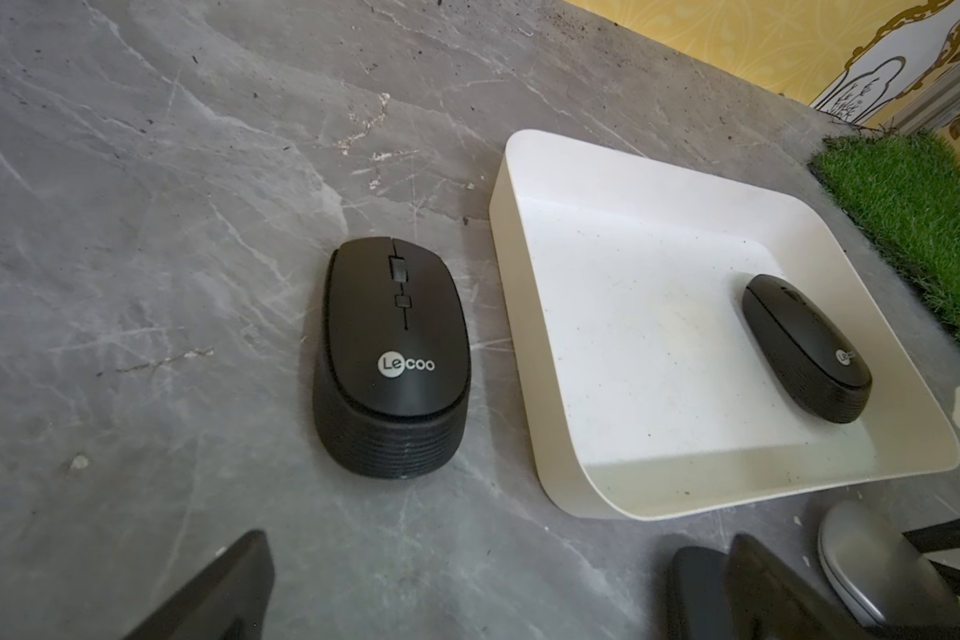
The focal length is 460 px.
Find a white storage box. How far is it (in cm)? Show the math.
Location: (668, 428)
Edge pixels: (697, 172), (753, 500)
Apparent size = √((753 − 697)² + (500 − 172)²) = 333 px
True size ≈ 19.0 cm
Distance = focal length × true size ÷ apparent size = 460 × 19.0 ÷ 333 = 26.2 cm
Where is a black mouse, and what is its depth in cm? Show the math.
Location: (819, 368)
Edge pixels: (775, 373), (833, 324)
Apparent size = √((833 − 775)² + (373 − 324)²) = 76 px
True size ≈ 4.8 cm
Distance = focal length × true size ÷ apparent size = 460 × 4.8 ÷ 76 = 29.1 cm
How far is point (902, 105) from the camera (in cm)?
72.1
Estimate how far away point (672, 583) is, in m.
0.194
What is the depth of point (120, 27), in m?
0.229
